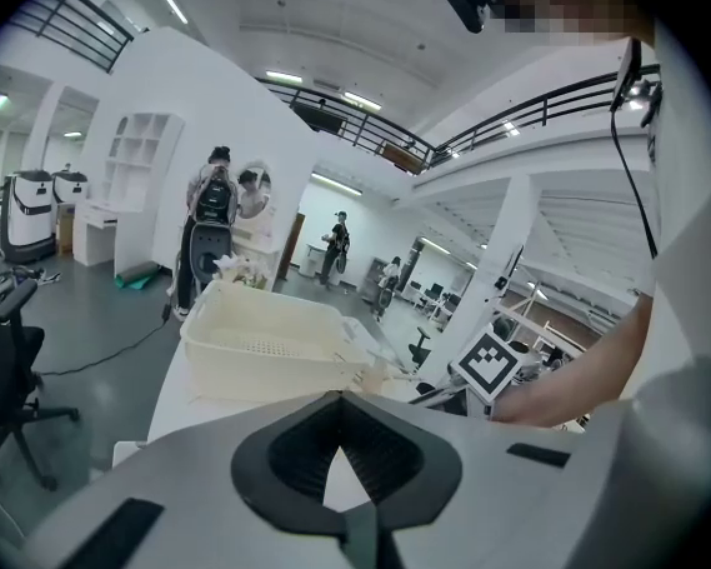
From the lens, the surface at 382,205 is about 4.5 m away.
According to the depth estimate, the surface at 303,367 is 0.3 m from the camera.
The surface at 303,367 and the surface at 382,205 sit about 4.7 m from each other.
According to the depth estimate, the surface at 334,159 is 3.1 m from the camera.
